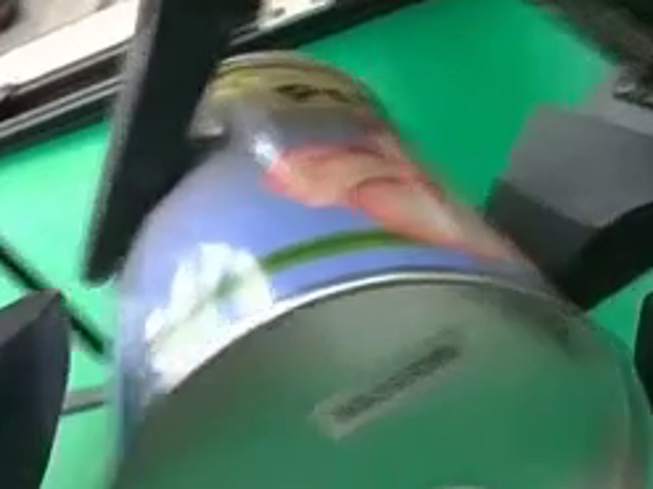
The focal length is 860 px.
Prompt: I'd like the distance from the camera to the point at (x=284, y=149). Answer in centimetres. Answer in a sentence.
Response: The point at (x=284, y=149) sits about 12.4 cm away.

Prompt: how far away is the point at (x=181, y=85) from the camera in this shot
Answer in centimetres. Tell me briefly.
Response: Approximately 12.3 cm.

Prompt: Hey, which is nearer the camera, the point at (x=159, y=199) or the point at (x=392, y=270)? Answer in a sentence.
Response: The point at (x=392, y=270) sits closer.

